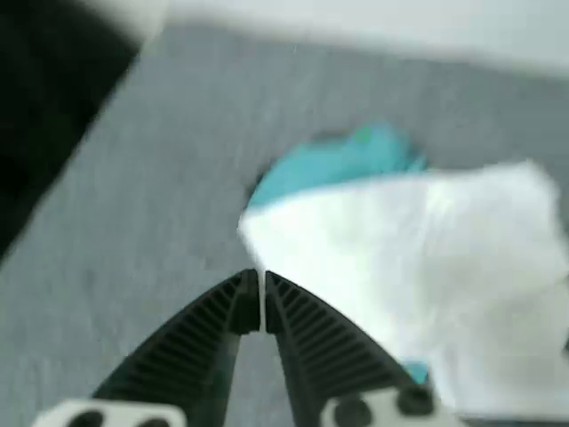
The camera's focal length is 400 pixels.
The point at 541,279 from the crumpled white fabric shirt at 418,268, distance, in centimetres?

approximately 10.3 centimetres

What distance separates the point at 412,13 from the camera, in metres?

approximately 0.418 metres

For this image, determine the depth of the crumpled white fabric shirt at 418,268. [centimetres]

approximately 31.0 centimetres

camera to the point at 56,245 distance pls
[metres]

approximately 0.404 metres

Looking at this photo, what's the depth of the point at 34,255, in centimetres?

approximately 40.4 centimetres

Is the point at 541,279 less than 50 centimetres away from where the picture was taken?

yes

